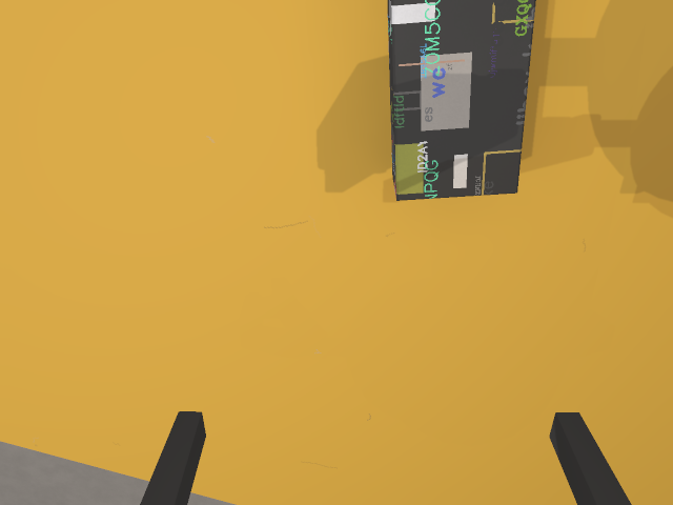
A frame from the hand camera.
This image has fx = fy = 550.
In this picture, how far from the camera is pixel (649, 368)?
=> 0.302m
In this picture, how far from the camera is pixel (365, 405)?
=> 0.321m
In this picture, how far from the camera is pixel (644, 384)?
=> 0.308m
